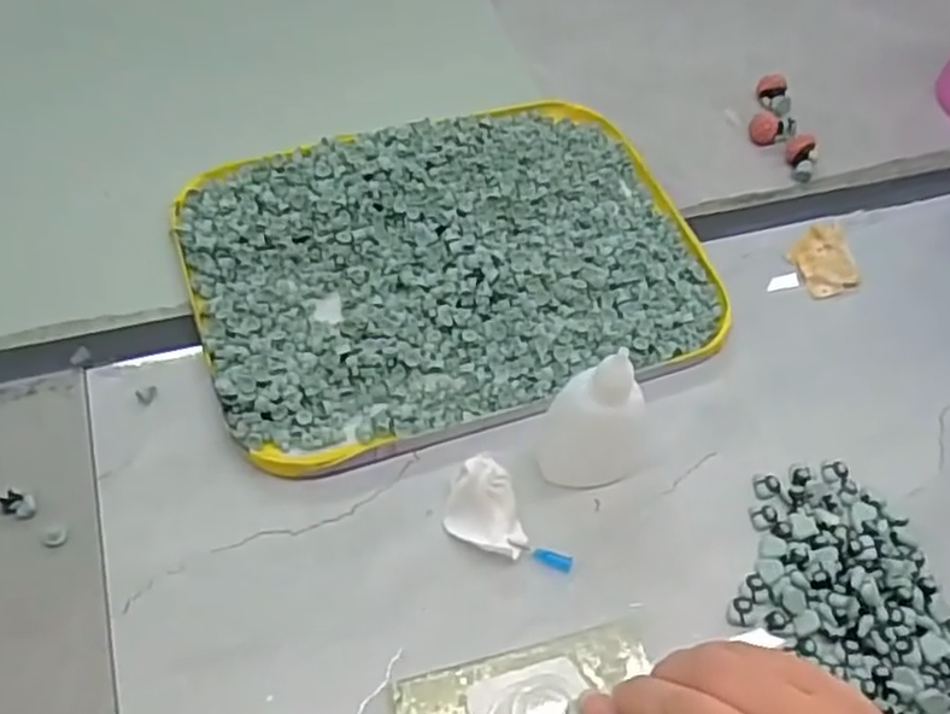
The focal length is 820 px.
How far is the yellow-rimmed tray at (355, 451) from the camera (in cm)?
45.0
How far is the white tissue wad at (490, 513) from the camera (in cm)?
36.9
